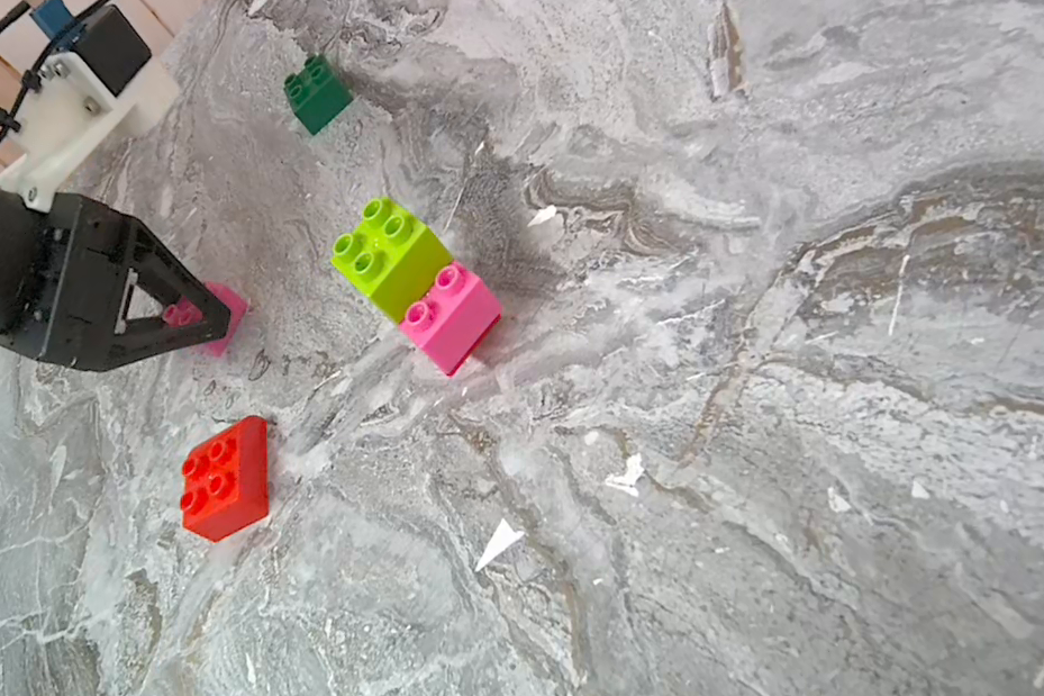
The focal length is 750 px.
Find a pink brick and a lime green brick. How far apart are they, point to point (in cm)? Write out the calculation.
Pink brick: at (456, 313), depth ~ 27.5 cm
Lime green brick: at (389, 256), depth ~ 27.4 cm
Difference in the image plane ~ 3.1 cm
Depth difference = 27.5 - 27.4 = 0.1 cm
Straight-line distance = sqrt(difference in the image plane**2 + depth difference**2) = sqrt(3.1**2 + 0.1**2) = 3.1 cm
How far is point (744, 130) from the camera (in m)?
0.288
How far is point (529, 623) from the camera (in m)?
0.245
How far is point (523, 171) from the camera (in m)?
0.345
